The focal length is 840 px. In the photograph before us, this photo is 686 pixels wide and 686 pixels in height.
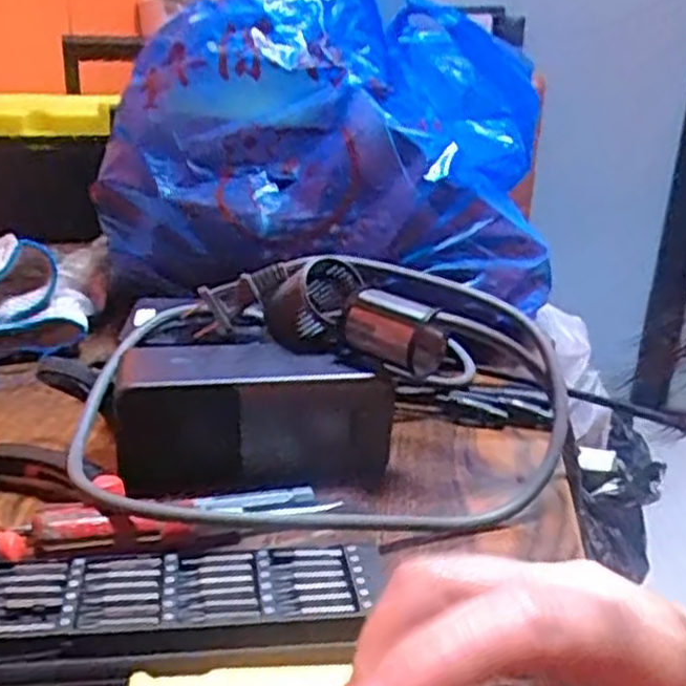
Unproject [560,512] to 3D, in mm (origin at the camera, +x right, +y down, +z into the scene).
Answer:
(99, 78, 384)

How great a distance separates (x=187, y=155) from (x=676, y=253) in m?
1.496

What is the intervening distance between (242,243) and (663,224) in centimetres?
142.3

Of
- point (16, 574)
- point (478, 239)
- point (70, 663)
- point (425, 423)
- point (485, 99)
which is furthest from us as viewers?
point (485, 99)

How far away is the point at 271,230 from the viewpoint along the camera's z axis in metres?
0.497

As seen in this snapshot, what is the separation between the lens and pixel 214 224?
50.7 cm

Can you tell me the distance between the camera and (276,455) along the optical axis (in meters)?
0.395

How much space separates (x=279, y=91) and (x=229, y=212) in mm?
79

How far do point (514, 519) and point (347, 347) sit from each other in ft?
0.367

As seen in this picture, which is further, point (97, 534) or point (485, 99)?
point (485, 99)

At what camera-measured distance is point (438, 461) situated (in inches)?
16.70

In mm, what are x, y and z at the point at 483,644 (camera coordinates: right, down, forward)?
(26, 56, 155)

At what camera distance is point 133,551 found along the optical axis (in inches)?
12.60

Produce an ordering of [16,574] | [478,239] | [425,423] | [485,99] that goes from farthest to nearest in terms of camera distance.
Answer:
[485,99] → [478,239] → [425,423] → [16,574]

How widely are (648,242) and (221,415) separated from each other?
1484 mm

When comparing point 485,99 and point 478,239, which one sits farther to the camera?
point 485,99

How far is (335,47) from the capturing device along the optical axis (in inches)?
20.95

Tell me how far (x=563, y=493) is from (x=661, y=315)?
152.4cm

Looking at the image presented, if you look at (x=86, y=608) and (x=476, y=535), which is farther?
(x=476, y=535)

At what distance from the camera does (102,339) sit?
52.7 centimetres

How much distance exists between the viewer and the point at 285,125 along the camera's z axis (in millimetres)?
509

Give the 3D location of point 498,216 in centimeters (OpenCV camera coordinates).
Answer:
(9.8, -7.9, 53.5)

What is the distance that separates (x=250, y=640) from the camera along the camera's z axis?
278 millimetres
